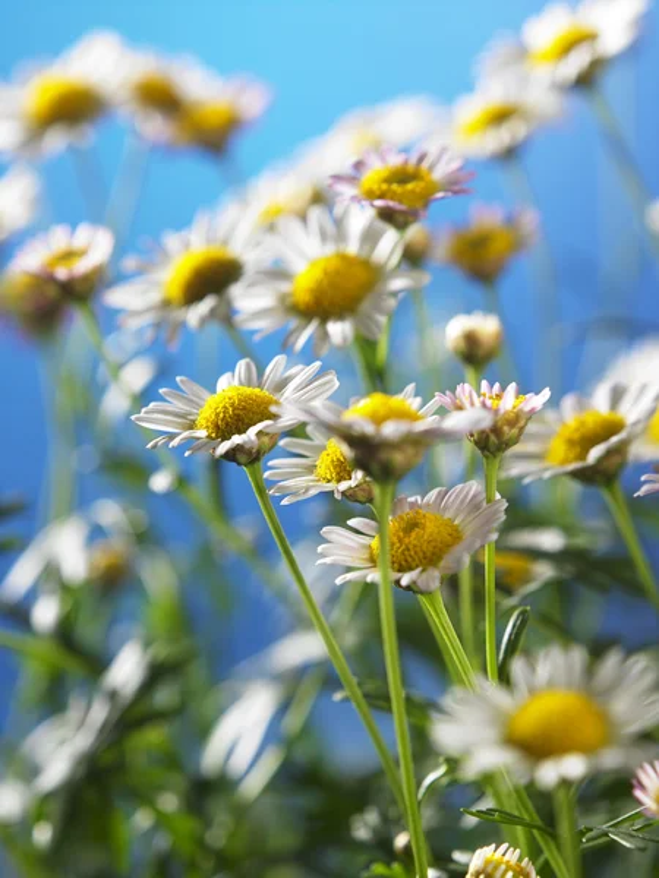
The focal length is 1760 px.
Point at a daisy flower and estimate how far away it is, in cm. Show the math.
Position in the image: (391, 429)
Edges: (292, 413), (491, 422)
Size in the image = √((491 - 292)² + (422 - 413)²) = 199 px
Actual size ≈ 3.2 cm
Distance = focal length · actual size / size in the image = 1760 · 3.2 / 199 = 28.3 cm
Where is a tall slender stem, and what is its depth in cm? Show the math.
Position in the image: (324, 628)
Edges: (248, 467), (403, 809)
Size in the image = √((403 - 248)² + (809 - 467)²) = 375 px
Actual size ≈ 6.9 cm
Distance = focal length · actual size / size in the image = 1760 · 6.9 / 375 = 32.4 cm
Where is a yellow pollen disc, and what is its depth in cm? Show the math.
Position in the image: (558, 725)
Edges: (508, 726), (608, 723)
Size in the image = √((608 - 508)² + (726 - 723)²) = 100 px
Actual size ≈ 1.5 cm
Distance = focal length · actual size / size in the image = 1760 · 1.5 / 100 = 26.4 cm
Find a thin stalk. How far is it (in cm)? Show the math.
Position in the image: (397, 678)
Edges: (380, 485), (421, 877)
Size in the image = √((421 - 380)² + (877 - 485)²) = 394 px
Actual size ≈ 6.5 cm
Distance = focal length · actual size / size in the image = 1760 · 6.5 / 394 = 29.0 cm
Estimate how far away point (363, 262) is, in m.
0.412
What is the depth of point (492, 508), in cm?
30.4
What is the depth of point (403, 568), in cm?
31.0
